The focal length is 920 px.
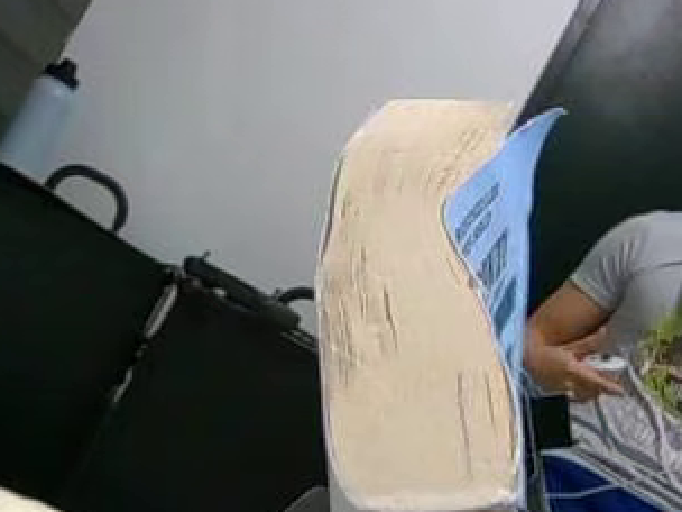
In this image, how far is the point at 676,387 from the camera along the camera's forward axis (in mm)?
1477

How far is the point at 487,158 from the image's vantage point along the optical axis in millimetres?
93

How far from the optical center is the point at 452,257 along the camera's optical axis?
3.12 inches

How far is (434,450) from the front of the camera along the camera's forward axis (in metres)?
0.063

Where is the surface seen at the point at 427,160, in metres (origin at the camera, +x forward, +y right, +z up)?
(0.093, 0.008, 0.009)

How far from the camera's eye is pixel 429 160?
93 millimetres

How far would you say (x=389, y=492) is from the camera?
0.060 m

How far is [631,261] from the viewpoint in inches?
61.51

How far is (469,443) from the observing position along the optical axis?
6.3cm

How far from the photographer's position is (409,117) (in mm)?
101
